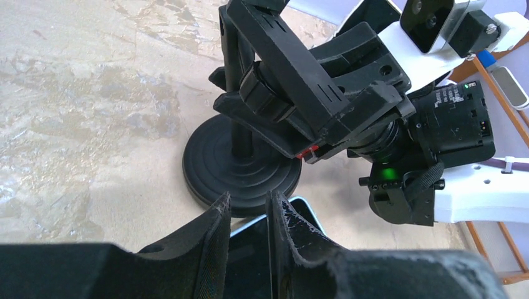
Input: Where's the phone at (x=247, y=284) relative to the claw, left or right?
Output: left
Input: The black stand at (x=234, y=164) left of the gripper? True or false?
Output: True.
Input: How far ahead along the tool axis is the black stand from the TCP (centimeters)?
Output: Looks like 8.1 cm.
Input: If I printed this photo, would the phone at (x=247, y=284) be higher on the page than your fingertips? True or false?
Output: False.
